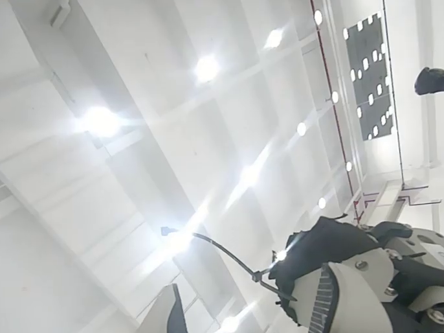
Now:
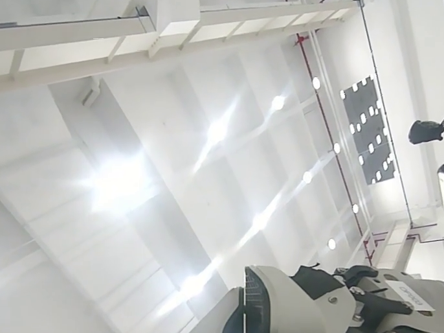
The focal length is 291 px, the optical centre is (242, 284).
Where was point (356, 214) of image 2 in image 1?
[349, 172]
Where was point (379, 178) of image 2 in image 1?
[376, 134]
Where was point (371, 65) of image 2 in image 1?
[380, 0]
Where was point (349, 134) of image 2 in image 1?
[349, 81]
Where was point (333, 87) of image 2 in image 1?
[336, 24]
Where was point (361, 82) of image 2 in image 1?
[367, 20]
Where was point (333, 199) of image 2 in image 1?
[327, 155]
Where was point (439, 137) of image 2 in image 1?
out of view
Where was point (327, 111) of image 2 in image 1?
[327, 52]
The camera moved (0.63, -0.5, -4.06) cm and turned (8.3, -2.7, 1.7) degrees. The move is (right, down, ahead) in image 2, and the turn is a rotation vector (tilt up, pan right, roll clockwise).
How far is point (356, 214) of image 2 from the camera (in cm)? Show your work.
In image 1: (349, 172)
Lens distortion: small
With the camera's turn undone = (349, 172) rotated by (-8.3, 2.7, -1.7) degrees = (357, 213)
Disparity in x = 357 - 356 = 1 px, too small to triangulate
Depth: about 781.3 cm
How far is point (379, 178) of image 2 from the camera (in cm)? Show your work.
In image 1: (376, 134)
Lens distortion: small
With the camera's turn undone = (376, 134) rotated by (-8.3, 2.7, -1.7) degrees = (380, 178)
Disparity in x = 380 - 379 = 1 px, too small to triangulate
Depth: about 723.3 cm
